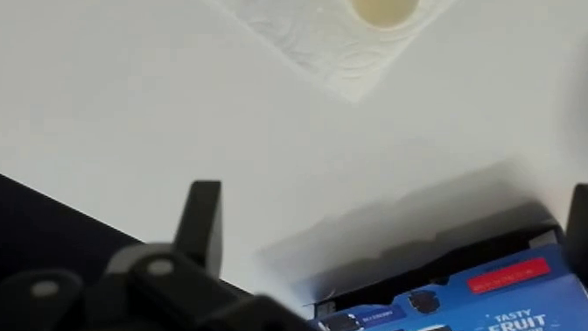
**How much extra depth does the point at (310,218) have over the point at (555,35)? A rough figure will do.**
Approx. 11 centimetres.

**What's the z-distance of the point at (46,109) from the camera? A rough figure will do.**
Approx. 40 centimetres.

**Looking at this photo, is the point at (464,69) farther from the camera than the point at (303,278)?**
No.

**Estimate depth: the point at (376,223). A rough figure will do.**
Approx. 46 centimetres.

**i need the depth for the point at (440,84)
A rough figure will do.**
Approx. 37 centimetres.

